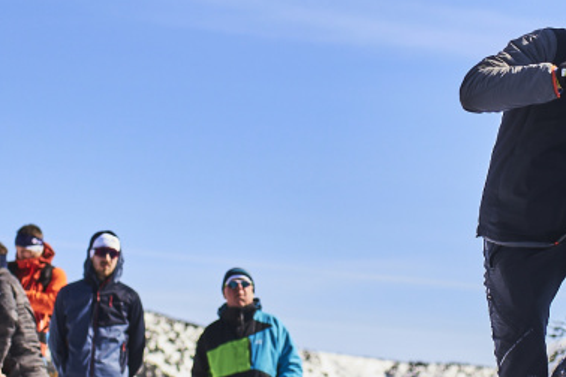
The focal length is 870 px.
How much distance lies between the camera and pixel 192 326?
30553 millimetres

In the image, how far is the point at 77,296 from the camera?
22.3 feet

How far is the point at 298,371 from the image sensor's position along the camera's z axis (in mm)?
6939

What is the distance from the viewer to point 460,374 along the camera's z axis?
806 inches

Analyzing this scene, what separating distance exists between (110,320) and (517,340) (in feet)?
13.9

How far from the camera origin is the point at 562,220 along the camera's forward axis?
3.28m

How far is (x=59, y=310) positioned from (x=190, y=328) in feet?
79.1

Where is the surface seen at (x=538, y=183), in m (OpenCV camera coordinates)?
(0.98, -0.02, 3.27)

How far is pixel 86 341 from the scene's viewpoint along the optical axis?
6.64 meters

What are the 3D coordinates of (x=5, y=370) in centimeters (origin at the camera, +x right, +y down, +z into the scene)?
(-201, 133, 639)

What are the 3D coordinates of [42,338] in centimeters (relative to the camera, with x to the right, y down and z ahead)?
(-212, 135, 780)

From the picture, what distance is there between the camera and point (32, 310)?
715cm

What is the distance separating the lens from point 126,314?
6.91m

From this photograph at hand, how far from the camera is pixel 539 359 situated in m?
3.20
